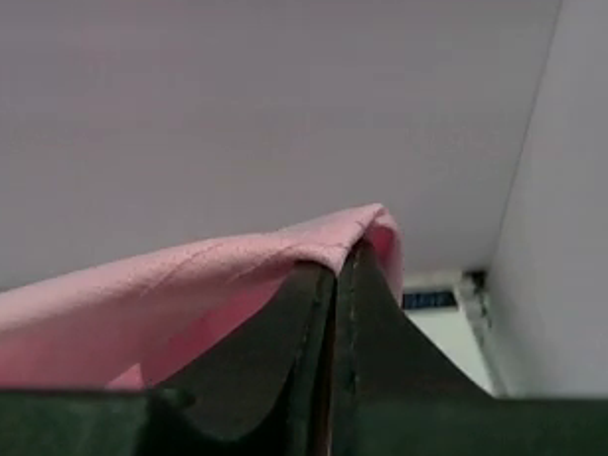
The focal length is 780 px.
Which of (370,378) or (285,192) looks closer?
(370,378)

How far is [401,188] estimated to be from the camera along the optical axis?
0.783 metres

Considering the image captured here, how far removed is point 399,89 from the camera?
0.704m

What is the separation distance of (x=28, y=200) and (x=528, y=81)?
47.7 centimetres

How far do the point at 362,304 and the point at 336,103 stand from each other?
611 mm

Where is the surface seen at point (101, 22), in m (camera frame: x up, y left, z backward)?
(0.165, 0.161, -0.623)

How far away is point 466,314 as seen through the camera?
82.7cm

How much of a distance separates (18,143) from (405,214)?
37.6 cm

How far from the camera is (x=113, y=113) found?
679 millimetres

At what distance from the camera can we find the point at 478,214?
2.694ft

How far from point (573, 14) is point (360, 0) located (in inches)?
7.38

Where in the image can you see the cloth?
(97, 306)

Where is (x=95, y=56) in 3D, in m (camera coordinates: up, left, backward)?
(0.141, 0.170, -0.642)

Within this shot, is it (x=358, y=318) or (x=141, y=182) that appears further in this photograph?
(x=141, y=182)

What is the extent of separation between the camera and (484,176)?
78.9 centimetres

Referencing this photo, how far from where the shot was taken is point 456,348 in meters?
0.789

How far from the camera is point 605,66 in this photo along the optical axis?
60.1 cm

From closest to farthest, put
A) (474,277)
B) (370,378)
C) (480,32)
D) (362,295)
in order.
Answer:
(370,378) < (362,295) < (480,32) < (474,277)
